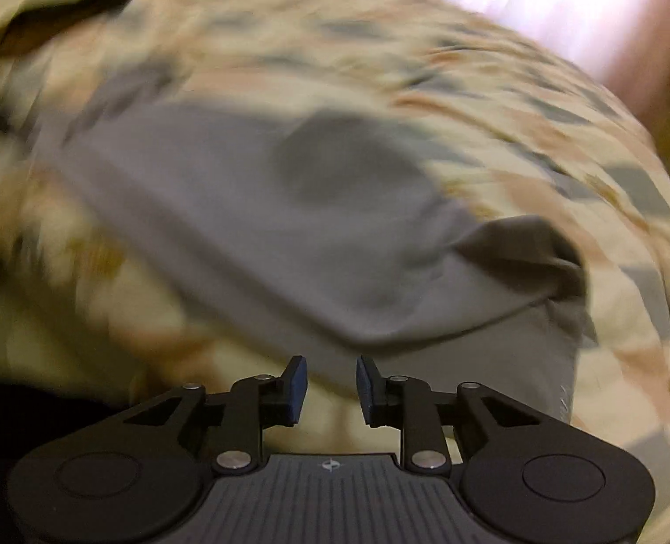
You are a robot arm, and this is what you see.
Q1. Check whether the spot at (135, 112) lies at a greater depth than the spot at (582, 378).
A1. yep

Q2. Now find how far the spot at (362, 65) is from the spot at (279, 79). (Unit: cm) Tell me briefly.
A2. About 15.6 cm, straight-line.

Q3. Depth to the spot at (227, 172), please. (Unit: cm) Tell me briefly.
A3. About 26.3 cm.

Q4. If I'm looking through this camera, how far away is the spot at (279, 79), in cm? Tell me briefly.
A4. Around 38.7 cm.

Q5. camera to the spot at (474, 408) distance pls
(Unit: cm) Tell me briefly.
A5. It's about 7.3 cm away.

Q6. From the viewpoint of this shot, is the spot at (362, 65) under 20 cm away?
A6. nope

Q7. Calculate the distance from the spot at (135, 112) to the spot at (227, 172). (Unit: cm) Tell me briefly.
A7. It comes to 20.2 cm.

